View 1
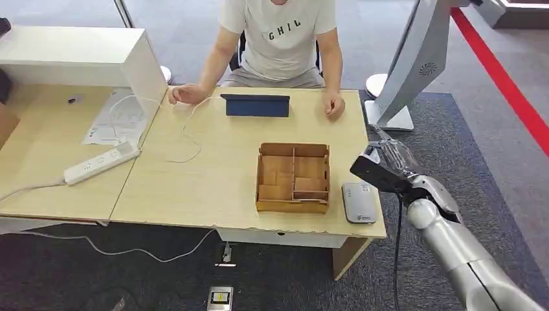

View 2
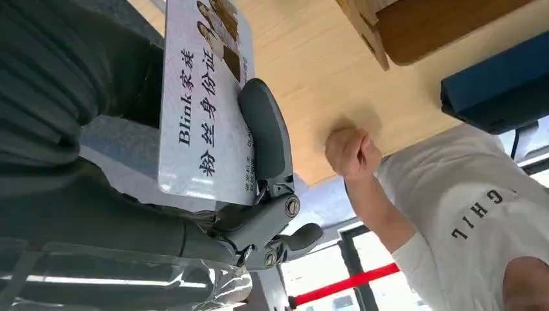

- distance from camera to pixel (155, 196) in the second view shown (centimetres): 191.7
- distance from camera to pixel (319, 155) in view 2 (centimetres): 53.2
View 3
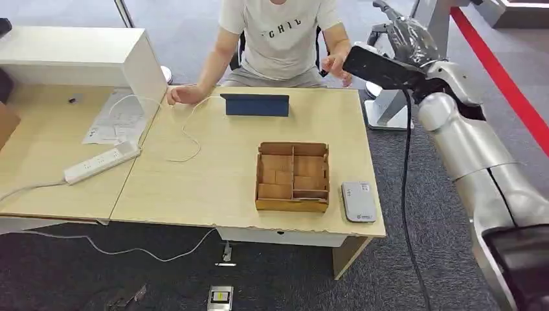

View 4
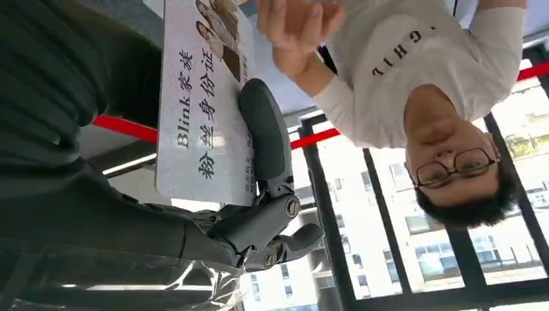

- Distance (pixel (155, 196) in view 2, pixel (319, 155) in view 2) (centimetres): 167.7
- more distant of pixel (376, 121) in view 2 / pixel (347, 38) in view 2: pixel (376, 121) in view 2
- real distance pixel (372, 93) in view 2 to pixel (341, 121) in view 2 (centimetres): 6.6
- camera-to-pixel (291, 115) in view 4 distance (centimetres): 339.8
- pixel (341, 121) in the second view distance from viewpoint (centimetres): 46.2
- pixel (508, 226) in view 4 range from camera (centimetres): 251.6
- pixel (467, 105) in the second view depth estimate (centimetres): 42.0
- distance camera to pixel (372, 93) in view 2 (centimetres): 42.2
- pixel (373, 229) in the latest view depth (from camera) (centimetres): 295.3
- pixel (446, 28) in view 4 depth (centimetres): 70.4
